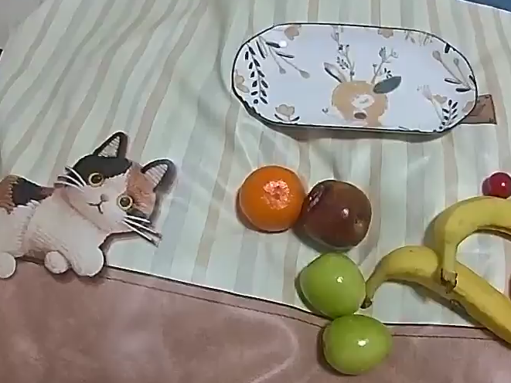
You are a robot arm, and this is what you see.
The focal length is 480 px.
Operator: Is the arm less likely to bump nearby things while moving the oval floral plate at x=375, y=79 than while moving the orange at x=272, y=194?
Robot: No.
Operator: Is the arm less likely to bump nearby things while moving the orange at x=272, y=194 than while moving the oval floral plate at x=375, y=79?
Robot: Yes.
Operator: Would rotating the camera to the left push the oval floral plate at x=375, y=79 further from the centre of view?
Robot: Yes.
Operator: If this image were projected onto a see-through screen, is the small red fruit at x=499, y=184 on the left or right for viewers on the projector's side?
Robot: Right.
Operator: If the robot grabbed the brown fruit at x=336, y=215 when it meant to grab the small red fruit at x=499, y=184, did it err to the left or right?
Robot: Left.
